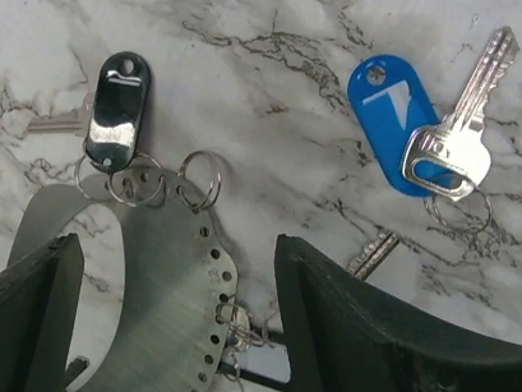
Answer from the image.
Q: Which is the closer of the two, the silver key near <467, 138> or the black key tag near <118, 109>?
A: silver key
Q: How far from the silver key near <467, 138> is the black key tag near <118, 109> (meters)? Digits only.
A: 0.125
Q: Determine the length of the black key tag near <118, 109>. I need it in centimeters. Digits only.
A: 4.9
